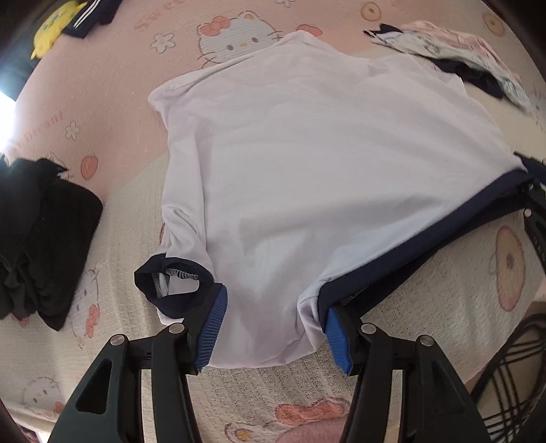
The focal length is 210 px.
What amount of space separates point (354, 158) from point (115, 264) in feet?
0.918

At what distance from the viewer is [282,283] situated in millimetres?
132

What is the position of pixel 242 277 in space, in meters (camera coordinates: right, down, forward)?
(-0.020, 0.033, 0.141)

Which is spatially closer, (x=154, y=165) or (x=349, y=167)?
(x=349, y=167)

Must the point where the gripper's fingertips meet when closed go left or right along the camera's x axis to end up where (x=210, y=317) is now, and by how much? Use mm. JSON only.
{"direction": "left", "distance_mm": 27}

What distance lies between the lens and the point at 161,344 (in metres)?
0.064

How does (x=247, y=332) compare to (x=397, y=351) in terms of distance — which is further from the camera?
(x=247, y=332)

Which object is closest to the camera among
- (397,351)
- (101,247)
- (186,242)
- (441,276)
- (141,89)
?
(397,351)

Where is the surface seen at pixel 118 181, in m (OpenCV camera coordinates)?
(-0.262, -0.084, 0.287)

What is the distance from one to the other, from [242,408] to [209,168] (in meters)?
0.211

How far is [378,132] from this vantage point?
0.508 ft

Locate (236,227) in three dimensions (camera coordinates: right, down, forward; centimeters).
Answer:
(-2.5, -0.2, 15.6)

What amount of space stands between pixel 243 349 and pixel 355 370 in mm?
84

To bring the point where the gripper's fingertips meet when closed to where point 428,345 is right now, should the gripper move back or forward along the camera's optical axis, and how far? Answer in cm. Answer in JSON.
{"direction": "back", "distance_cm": 7.5}

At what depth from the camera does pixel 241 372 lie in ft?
0.407

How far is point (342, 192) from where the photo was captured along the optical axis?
0.463 ft

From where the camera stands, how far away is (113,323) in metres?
0.171

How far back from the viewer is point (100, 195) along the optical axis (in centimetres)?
29.9

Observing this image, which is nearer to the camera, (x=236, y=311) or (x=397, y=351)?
(x=397, y=351)

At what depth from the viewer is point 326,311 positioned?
3.66 inches

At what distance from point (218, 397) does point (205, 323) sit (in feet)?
0.320

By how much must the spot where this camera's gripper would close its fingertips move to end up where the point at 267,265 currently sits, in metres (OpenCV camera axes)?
(-0.003, -0.011, 0.008)

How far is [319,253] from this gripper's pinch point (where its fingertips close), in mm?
37

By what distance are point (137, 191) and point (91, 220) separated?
119 millimetres

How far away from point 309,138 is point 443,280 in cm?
16.0

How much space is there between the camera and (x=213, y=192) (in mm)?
179

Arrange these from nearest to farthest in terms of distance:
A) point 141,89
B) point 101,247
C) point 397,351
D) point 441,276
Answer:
point 397,351
point 441,276
point 101,247
point 141,89
